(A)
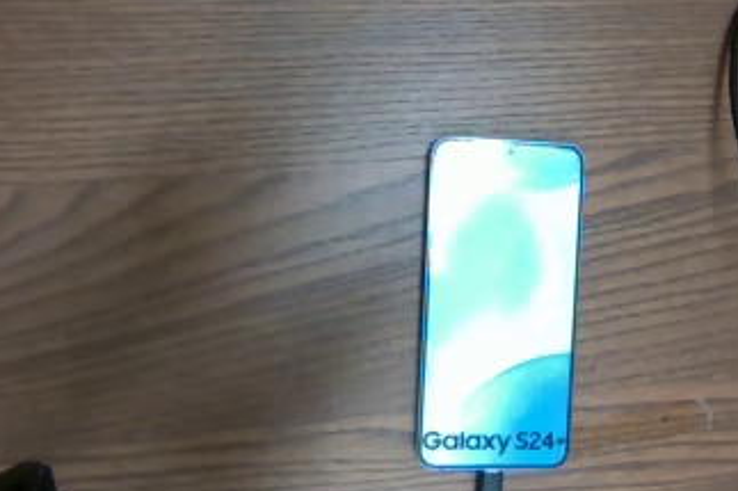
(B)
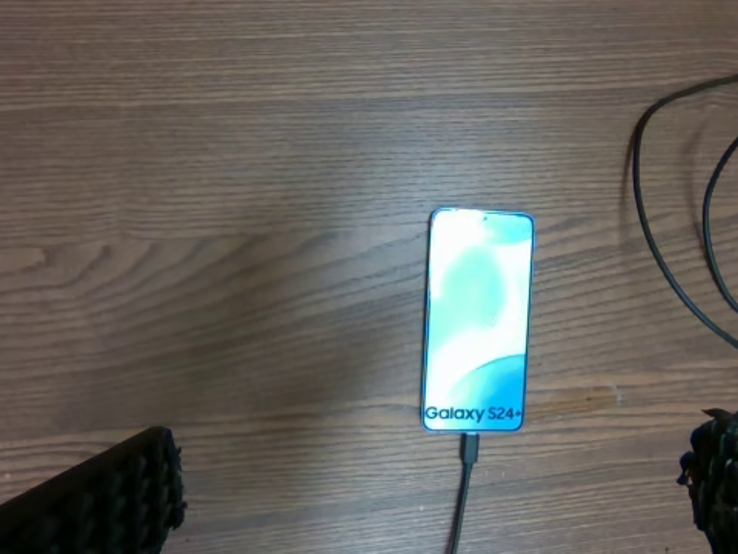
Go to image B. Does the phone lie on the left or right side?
right
